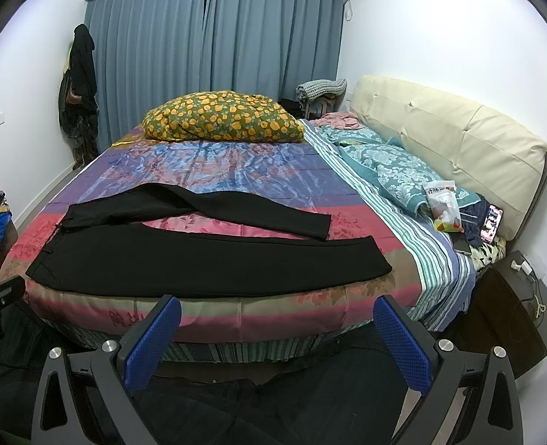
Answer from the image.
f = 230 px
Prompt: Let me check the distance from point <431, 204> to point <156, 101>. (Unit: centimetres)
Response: 265.6 cm.

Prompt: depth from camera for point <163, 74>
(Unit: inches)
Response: 73.5 in.

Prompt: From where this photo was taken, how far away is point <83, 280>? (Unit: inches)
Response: 13.2 in.

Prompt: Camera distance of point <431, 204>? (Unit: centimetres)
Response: 64.8 cm.

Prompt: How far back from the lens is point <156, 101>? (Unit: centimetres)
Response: 203.4 cm.

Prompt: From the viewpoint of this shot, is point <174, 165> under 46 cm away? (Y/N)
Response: N.

